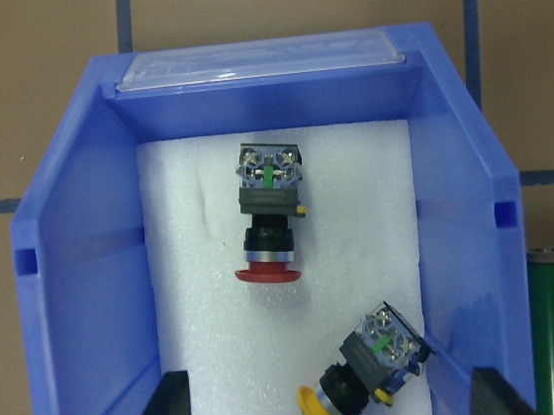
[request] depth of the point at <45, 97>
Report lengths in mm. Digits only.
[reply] 323
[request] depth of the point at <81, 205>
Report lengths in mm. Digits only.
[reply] 225
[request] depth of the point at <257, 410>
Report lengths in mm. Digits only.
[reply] 288
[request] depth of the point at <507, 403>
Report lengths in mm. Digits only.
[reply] 118
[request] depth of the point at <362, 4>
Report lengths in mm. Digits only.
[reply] 314
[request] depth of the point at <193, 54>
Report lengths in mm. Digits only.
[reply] 267
